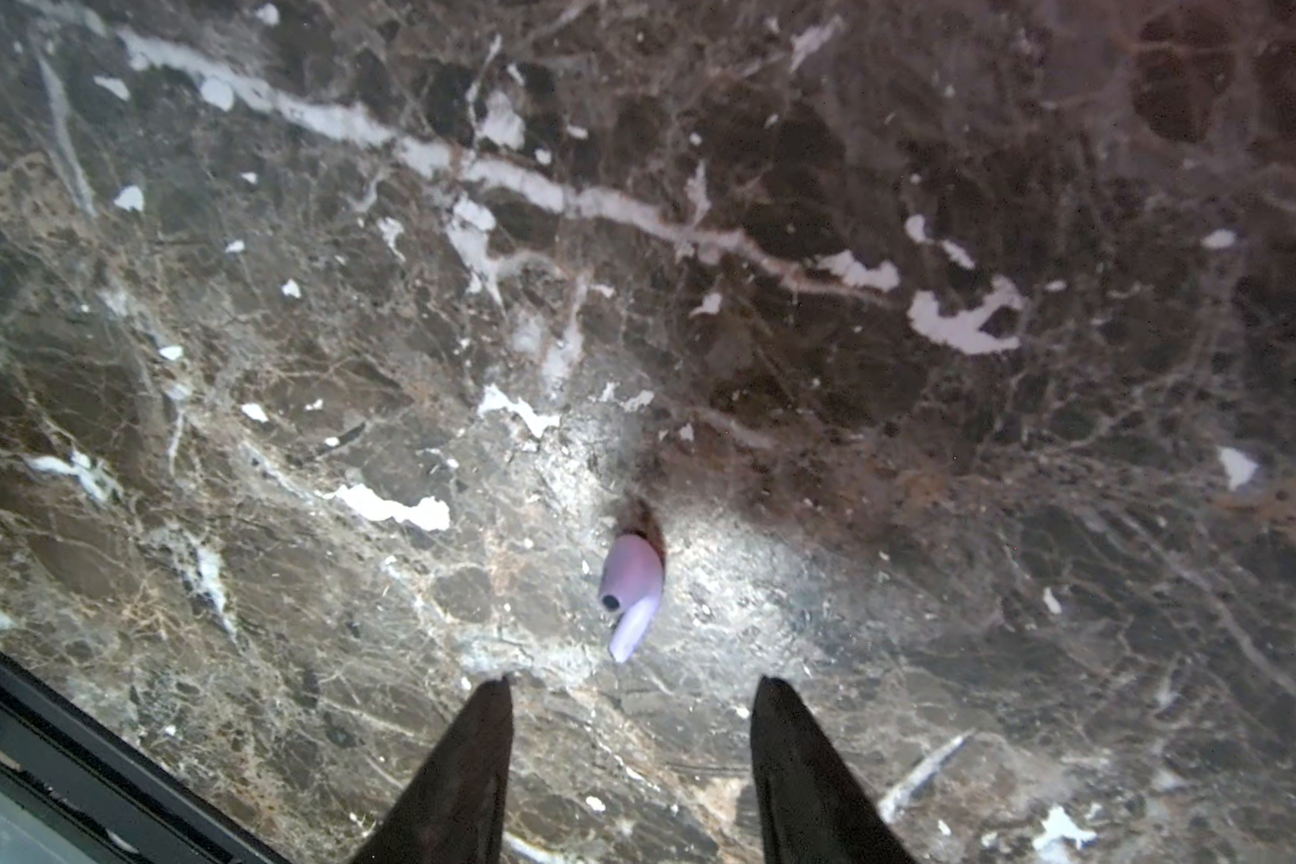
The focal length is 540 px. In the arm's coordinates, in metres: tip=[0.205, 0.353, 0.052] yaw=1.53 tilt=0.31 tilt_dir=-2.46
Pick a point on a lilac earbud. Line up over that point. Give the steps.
Lilac earbud: at (631, 568)
Spot straight below the gripper: (649, 604)
Gap right in the image ~ -0.004 m
Gap up in the image ~ 0.010 m
Image right, in the arm's axes = (cos(yaw), sin(yaw)) = (cos(1.53), sin(1.53)) = (0.041, 0.999)
Image up, in the arm's axes = (-sin(yaw), cos(yaw)) = (-0.999, 0.041)
Move = gap right * image right + gap up * image up = -0.004 * (0.041, 0.999) + 0.010 * (-0.999, 0.041) = (-0.010, -0.004) m
New position = tip + move = (0.205, 0.353) + (-0.010, -0.004) = (0.195, 0.349) m
Length of the move = sqrt((-0.010)**2 + (-0.004)**2) = 0.011 m
Lined up before moving (within 0.02 m)? 0.011 < 0.02, so yes
